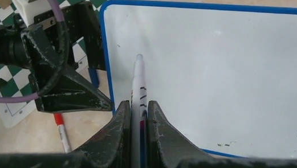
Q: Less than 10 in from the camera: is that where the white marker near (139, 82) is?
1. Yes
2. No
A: 1
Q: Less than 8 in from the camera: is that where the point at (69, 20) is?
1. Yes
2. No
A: 2
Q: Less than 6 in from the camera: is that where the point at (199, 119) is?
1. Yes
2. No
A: 2
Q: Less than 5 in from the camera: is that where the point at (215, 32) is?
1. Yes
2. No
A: 2
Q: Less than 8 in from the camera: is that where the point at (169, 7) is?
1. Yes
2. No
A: 2
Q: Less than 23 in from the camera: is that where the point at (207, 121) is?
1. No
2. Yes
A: 2
